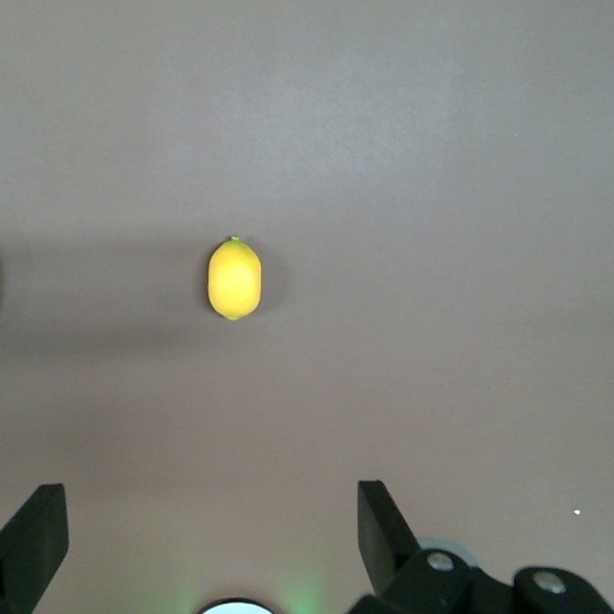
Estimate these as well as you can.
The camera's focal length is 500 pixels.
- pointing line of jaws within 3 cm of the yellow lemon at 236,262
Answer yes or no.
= No
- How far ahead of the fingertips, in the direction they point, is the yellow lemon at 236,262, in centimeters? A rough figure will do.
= 37
